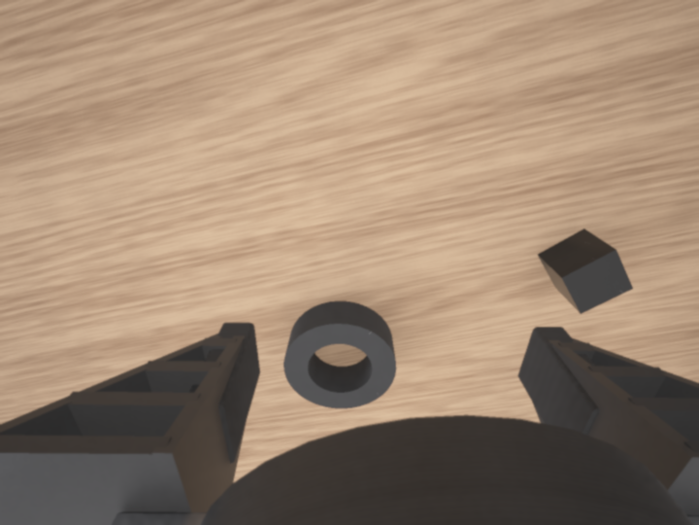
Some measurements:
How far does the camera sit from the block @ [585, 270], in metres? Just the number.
0.145
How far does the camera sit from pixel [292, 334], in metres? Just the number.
0.177
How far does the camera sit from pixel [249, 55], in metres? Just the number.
0.131
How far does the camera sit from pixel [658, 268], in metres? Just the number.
0.169
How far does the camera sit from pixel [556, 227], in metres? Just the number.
0.160
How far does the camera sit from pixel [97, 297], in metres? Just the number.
0.181
